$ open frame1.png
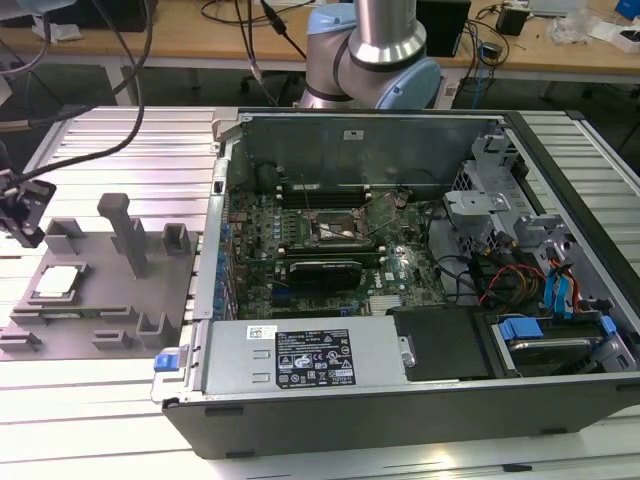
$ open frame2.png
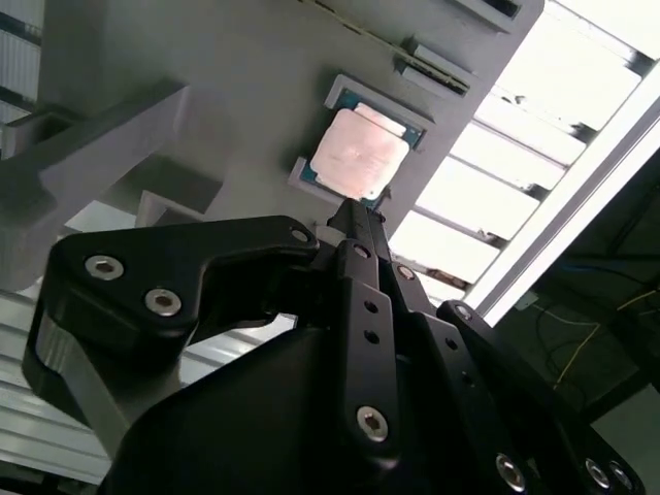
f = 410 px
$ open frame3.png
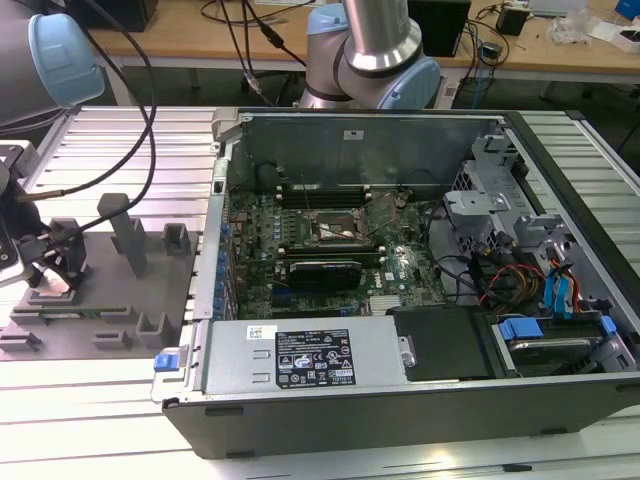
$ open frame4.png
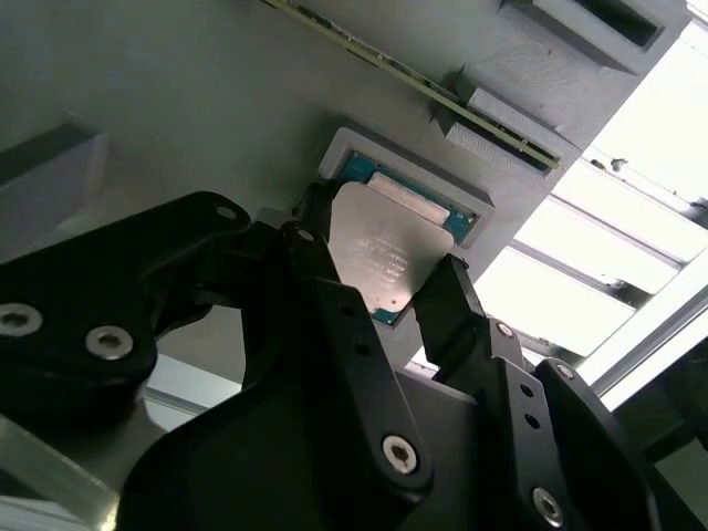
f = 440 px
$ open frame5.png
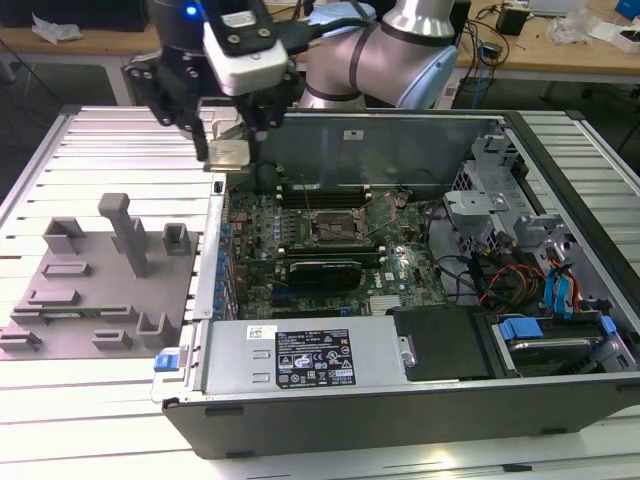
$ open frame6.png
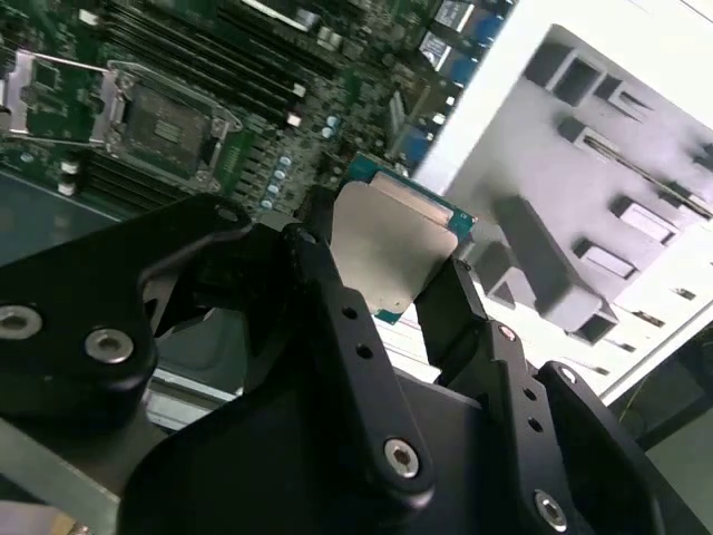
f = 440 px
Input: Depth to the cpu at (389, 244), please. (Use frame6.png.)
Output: 14.4 centimetres
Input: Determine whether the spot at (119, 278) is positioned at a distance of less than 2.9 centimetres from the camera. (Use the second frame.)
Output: nope
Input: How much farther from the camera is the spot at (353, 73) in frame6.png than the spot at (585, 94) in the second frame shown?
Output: 10.1 centimetres
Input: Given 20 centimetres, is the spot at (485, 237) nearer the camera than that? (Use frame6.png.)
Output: nope
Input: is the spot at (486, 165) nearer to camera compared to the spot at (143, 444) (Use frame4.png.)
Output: nope
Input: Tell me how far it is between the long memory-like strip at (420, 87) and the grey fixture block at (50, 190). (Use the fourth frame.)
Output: 11.2 centimetres
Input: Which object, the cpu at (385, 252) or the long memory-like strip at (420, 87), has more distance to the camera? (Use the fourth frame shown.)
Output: the cpu
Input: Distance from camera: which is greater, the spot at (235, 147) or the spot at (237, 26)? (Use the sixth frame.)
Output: the spot at (235, 147)
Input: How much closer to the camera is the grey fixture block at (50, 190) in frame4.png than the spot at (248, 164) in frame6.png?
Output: 22.1 centimetres
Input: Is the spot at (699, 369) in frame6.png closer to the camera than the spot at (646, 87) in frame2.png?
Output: nope
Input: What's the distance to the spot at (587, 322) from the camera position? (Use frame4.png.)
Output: 18.8 centimetres
